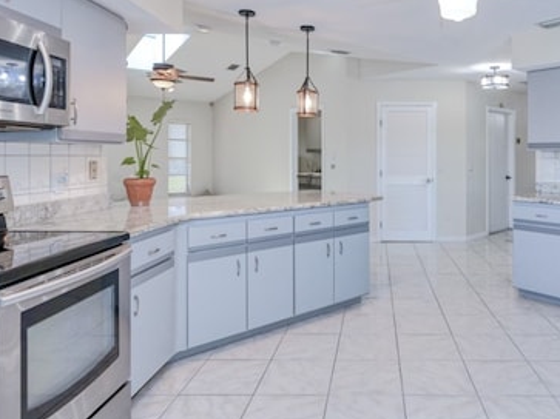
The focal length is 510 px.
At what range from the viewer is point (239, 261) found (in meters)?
3.27

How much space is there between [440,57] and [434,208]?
7.86ft

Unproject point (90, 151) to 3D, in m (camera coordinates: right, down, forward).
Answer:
(-1.15, -0.36, 3.20)

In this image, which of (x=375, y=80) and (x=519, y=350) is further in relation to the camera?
(x=375, y=80)

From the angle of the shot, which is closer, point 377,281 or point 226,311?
point 226,311

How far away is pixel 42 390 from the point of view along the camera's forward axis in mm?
1734

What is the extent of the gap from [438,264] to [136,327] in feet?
13.2

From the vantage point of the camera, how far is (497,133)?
302 inches

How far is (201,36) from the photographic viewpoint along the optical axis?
7067 millimetres

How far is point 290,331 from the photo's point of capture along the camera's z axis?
11.7 ft

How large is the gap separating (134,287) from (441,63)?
4.63m

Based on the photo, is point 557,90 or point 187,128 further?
point 187,128

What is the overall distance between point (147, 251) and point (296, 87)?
20.3ft

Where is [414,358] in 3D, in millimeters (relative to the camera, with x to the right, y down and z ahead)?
(806, 887, 3044)

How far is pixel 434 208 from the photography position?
7.11 m

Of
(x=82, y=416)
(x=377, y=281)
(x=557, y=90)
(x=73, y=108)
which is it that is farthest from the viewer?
(x=377, y=281)

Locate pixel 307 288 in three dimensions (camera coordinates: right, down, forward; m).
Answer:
(0.21, 0.57, 3.70)

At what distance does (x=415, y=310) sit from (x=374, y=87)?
4.00 metres

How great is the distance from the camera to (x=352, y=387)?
8.78ft

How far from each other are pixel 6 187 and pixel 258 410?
153cm

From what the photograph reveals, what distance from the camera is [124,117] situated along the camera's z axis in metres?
3.03

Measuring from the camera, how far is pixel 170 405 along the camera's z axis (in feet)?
8.35

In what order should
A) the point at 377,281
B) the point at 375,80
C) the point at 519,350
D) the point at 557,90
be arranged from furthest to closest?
the point at 375,80, the point at 377,281, the point at 557,90, the point at 519,350
